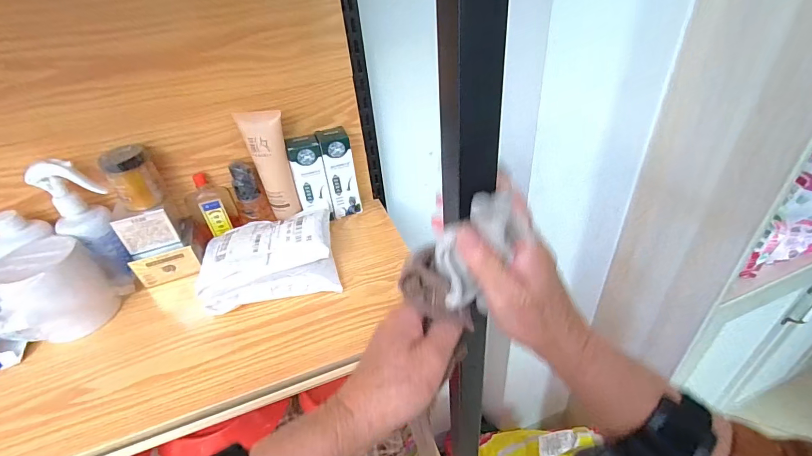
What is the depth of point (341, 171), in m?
0.55
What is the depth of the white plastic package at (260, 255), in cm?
48.5
